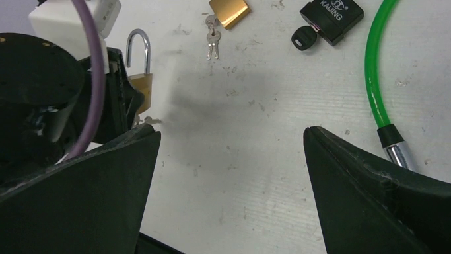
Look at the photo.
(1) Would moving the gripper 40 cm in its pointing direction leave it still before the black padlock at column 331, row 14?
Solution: no
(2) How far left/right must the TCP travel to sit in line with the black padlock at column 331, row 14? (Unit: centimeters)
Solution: right by 11.1
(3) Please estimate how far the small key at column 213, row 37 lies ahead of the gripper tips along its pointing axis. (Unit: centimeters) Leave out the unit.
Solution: 25.8
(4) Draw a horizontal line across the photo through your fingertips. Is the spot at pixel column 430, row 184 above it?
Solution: no
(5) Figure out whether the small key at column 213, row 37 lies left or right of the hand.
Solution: left
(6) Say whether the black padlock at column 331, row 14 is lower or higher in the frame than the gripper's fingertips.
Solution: higher
